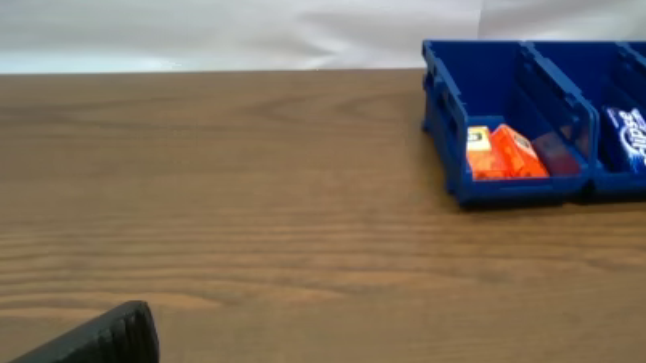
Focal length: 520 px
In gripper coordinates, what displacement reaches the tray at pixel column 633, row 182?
right: 0.163 m, then down: 0.128 m, then forward: 0.283 m
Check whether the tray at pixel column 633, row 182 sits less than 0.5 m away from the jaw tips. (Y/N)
Y
